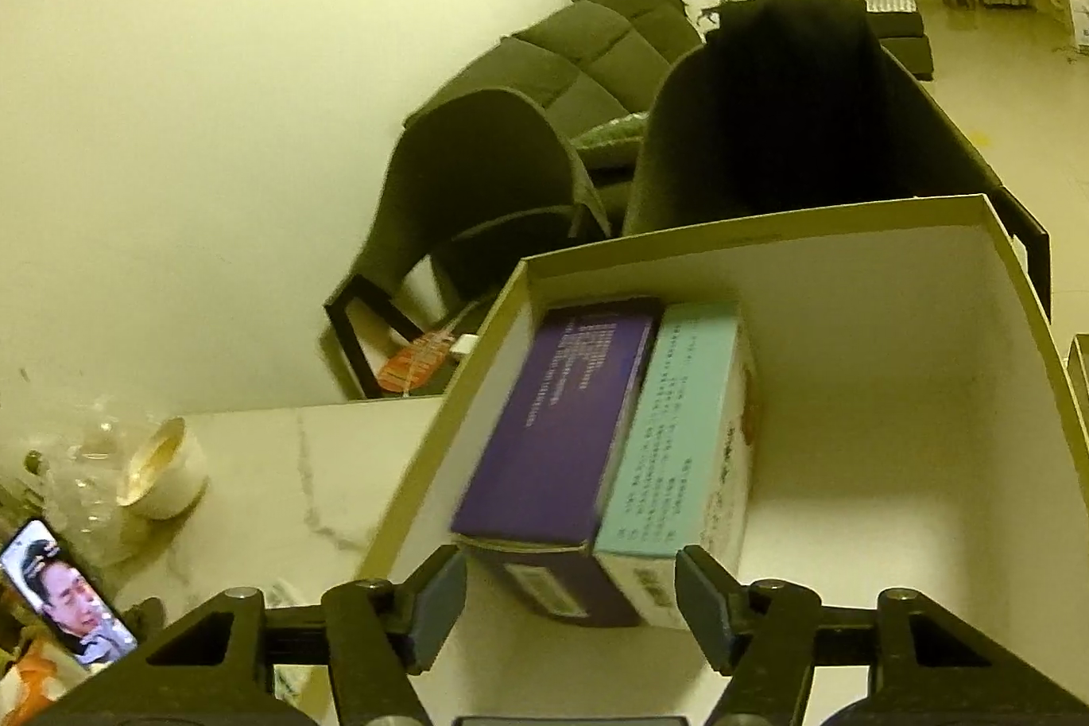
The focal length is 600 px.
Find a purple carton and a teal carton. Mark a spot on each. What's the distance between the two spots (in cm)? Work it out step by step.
Purple carton: pixel (565, 424), depth ≈ 26.1 cm
Teal carton: pixel (685, 424), depth ≈ 24.1 cm
Offset across the image ≈ 4.9 cm
Depth offset = 26.1 - 24.1 = 2.0 cm
Total distance = √(offset across the image² + depth offset²) = √(4.9² + 2.0²) = 5.3 cm
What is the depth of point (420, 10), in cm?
120.1
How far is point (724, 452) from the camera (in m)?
0.243
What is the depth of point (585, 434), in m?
0.253
